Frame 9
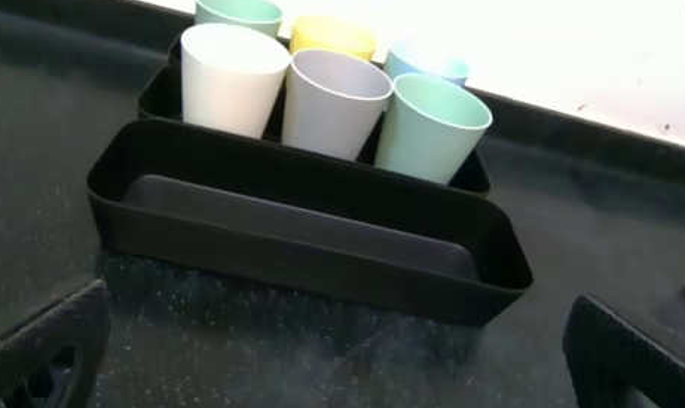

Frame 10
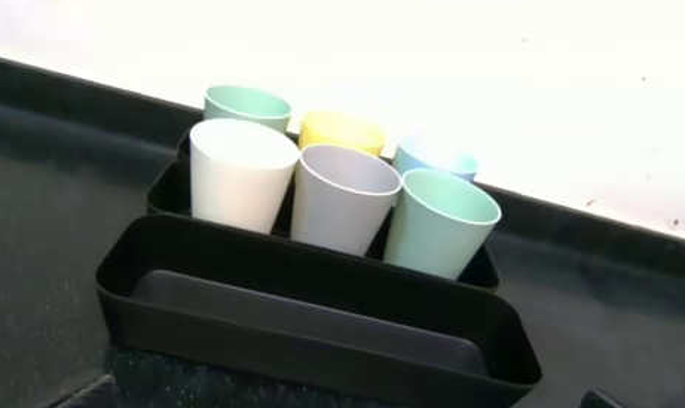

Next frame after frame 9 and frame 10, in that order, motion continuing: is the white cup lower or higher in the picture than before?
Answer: lower
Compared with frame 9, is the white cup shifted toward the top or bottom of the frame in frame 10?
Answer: bottom
